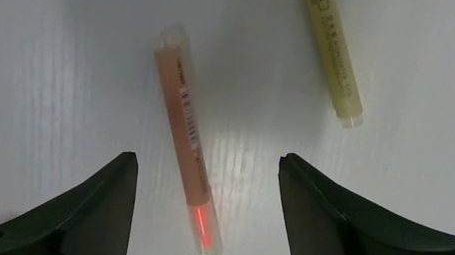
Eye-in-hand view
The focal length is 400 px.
Query: Starting at the yellow stick at (321,4) in the picture, which direction, right or left, leads horizontally to the thin pink stick at (186,149)?
Result: left
Query: If the yellow stick at (321,4) is dragged toward the thin pink stick at (186,149), which side of the yellow stick at (321,4) trails, right or left?
Result: right
